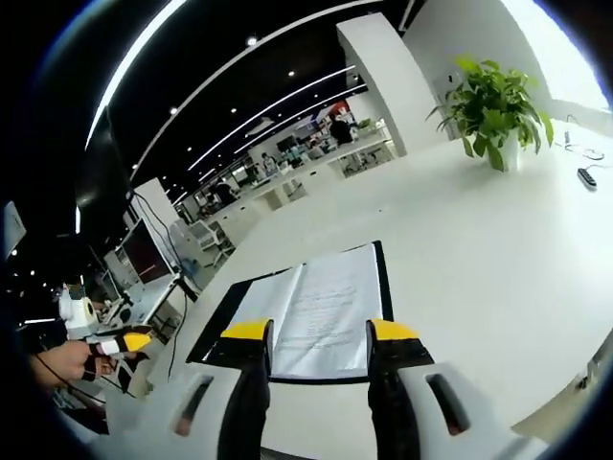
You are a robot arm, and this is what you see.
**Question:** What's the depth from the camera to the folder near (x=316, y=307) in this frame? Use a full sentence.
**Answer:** The camera sees the folder near (x=316, y=307) at a depth of 13.9 in.

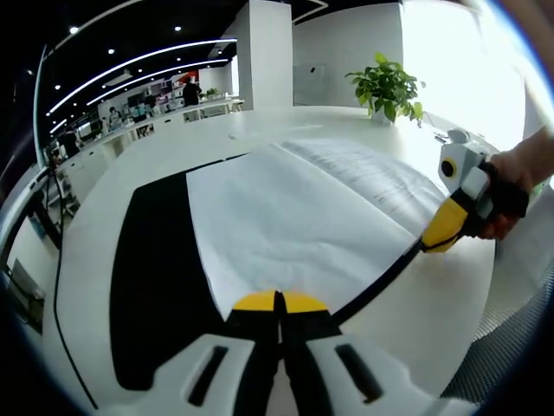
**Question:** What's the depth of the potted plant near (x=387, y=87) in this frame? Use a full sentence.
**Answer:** The camera sees the potted plant near (x=387, y=87) at a depth of 22.2 in.

